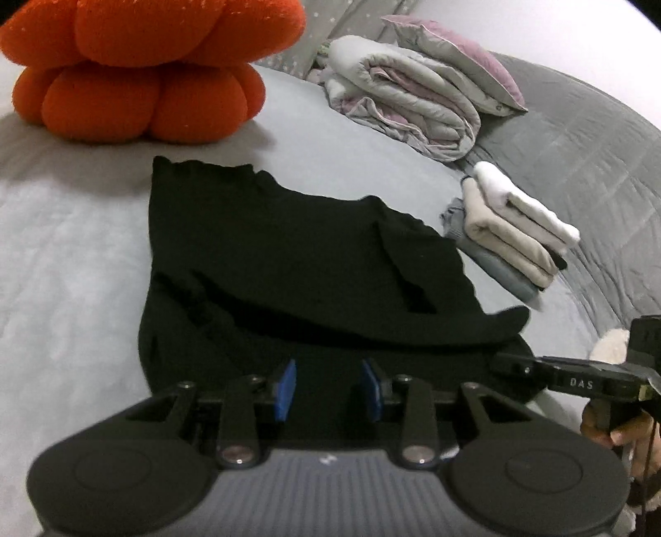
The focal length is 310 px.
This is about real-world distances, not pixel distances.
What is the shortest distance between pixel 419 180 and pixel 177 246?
559 millimetres

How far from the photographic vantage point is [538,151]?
772mm

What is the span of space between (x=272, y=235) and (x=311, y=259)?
0.118 feet

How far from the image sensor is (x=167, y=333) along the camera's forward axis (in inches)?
5.56

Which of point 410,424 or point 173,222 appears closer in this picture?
point 410,424

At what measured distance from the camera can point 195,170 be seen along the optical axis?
243 mm

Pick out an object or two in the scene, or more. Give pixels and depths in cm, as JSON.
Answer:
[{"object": "pillow", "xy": [463, 58], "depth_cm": 67.8}, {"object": "grey bed sheet", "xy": [62, 264], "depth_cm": 13.6}, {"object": "black garment", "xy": [289, 264], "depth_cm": 22.2}, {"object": "rolled grey-pink quilt", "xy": [409, 99], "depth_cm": 77.3}, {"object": "orange pumpkin cushion", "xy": [141, 70], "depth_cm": 19.5}]

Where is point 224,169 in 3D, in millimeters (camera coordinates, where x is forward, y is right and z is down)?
(268, -97, -116)

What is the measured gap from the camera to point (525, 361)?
0.764 feet

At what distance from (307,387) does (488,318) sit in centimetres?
20.4

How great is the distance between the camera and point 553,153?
28.65 inches

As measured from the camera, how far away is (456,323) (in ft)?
0.826

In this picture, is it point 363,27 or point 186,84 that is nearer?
point 186,84

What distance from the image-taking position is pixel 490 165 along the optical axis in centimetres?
47.2

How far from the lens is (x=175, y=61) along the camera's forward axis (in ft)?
0.722

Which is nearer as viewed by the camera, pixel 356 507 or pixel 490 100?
pixel 356 507

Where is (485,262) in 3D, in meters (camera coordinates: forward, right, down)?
(0.428, 0.238, -0.045)

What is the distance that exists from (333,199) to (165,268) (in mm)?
219
